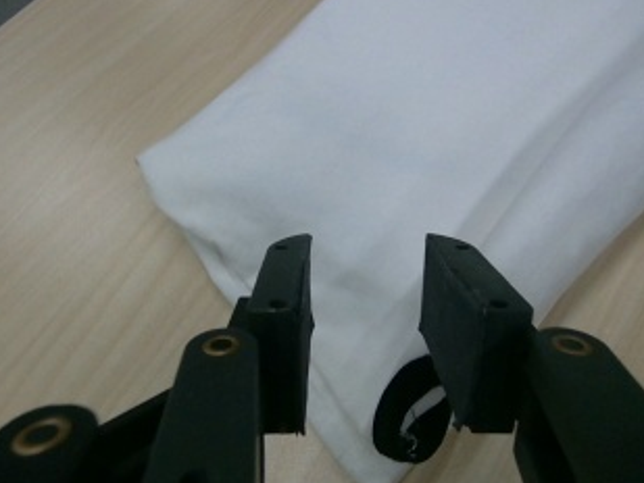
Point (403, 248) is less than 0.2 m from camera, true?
yes

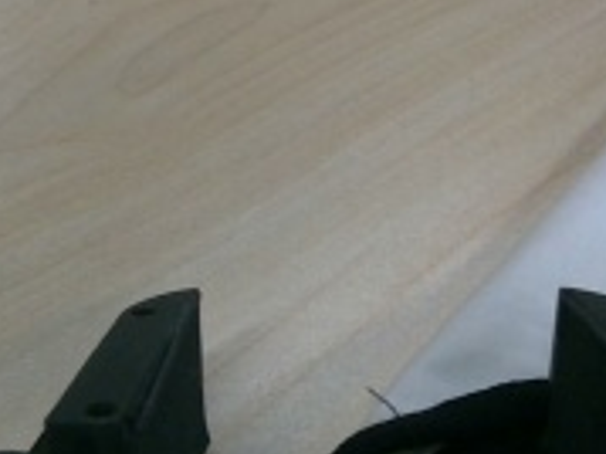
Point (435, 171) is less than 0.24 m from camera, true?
yes

